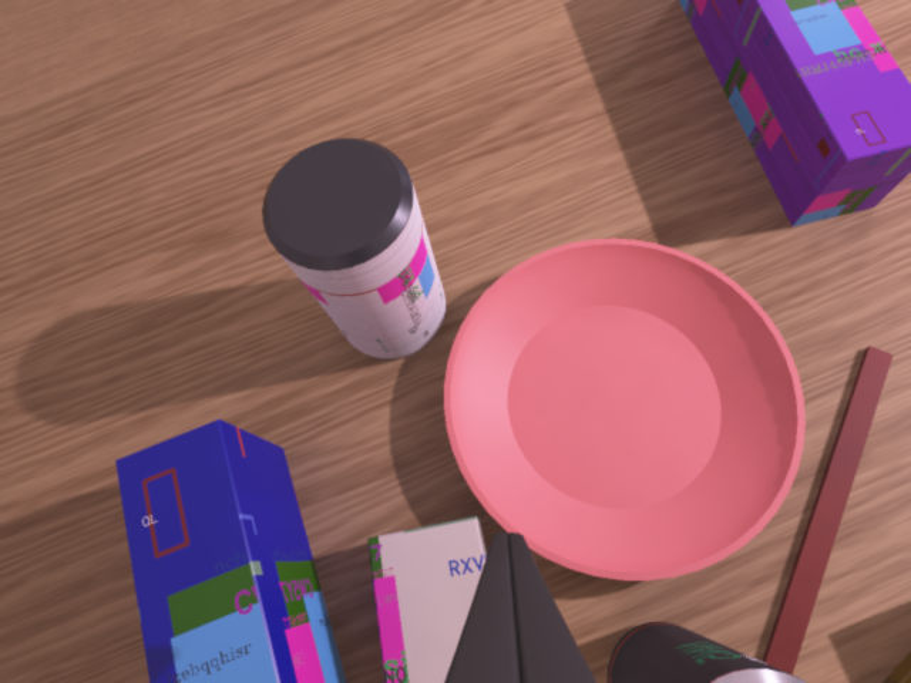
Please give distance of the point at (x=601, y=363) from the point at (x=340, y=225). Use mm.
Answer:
168
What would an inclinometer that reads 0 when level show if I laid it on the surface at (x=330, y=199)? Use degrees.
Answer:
0
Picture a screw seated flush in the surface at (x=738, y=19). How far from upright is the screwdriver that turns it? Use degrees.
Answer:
90
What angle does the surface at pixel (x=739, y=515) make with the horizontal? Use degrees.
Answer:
36
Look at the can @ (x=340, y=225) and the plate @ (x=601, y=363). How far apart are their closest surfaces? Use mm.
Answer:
16
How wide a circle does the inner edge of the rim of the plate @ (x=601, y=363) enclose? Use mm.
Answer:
175
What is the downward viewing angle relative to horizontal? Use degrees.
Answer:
69
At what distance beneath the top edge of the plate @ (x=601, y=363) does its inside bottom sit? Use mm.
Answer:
19
